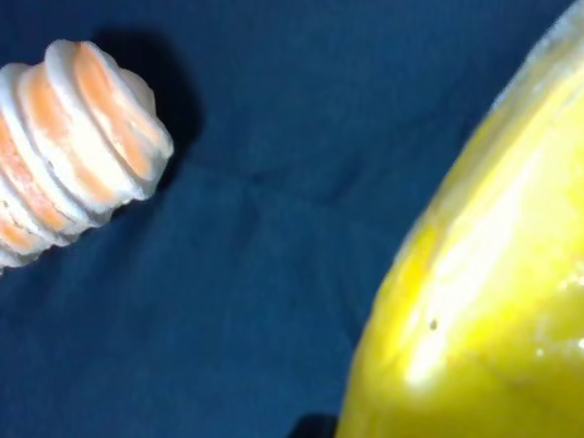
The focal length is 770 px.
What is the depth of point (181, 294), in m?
0.308
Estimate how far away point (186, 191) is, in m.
0.305
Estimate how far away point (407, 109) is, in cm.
29.5
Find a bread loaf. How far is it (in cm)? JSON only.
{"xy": [70, 144], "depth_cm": 24.5}
